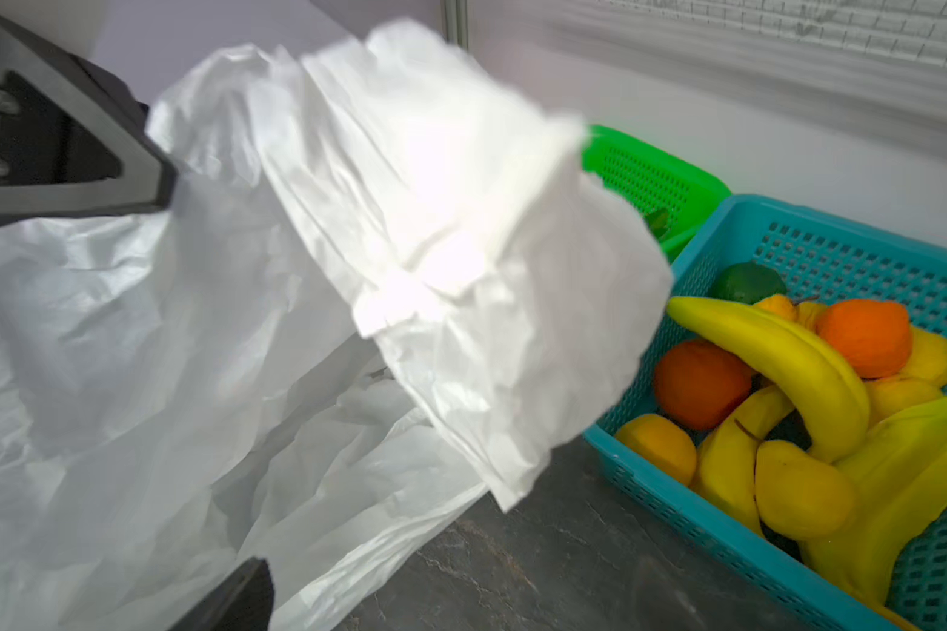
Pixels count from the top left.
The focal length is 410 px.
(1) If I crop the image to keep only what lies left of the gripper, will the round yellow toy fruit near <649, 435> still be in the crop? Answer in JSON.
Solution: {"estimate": "no"}
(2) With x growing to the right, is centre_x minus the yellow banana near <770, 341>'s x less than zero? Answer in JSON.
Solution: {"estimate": "yes"}
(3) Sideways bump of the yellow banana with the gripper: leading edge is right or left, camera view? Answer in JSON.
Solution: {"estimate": "right"}
